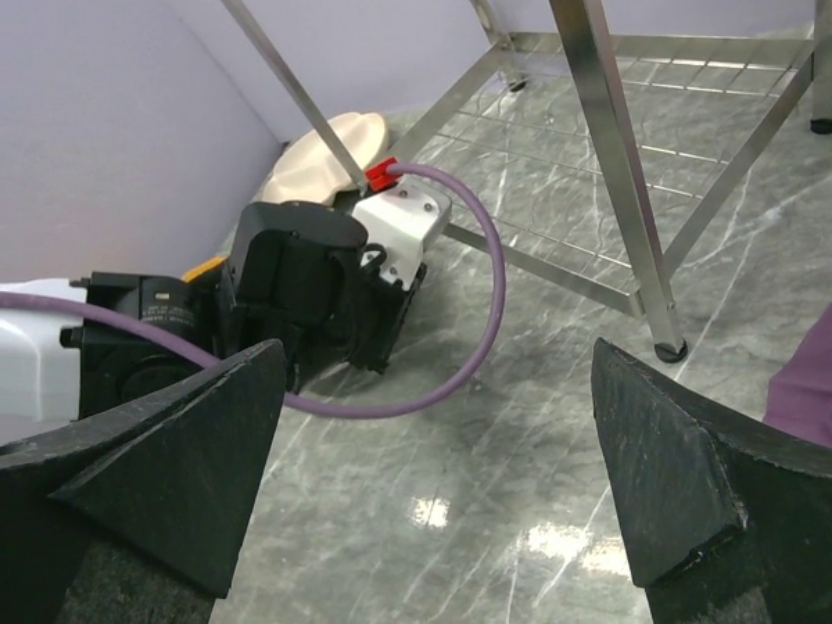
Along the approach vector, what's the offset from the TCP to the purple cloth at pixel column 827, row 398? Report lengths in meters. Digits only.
0.081

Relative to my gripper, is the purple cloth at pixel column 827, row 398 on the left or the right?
right

